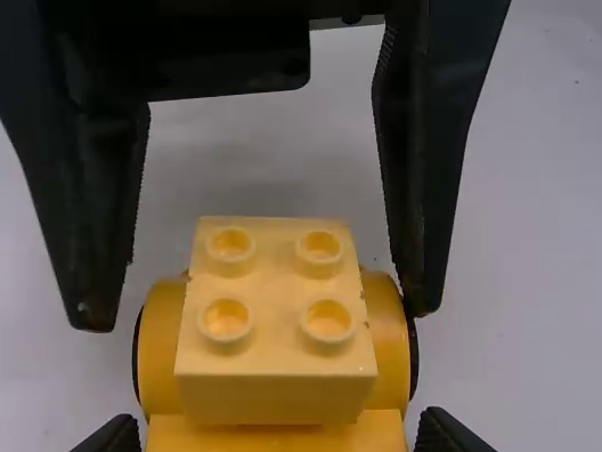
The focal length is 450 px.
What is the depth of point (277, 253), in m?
0.086
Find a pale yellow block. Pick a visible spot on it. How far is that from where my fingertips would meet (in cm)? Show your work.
Where the fingertips would meet: pixel (278, 436), depth ~ 9.5 cm
Pale yellow block: pixel (260, 358), depth ~ 7.2 cm
Forward = object depth - fingertip depth = 7.2 - 9.5 = -2.3 cm
Right of the fingertips ~ -0.3 cm
Down from the fingertips ~ -2.1 cm
Distance = sqrt(forward**2 + right**2 + down**2) = sqrt((-2.3)**2 + (-0.3)**2 + (-2.1)**2) = 3.1 cm
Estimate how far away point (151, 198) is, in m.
0.167
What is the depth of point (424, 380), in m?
0.117
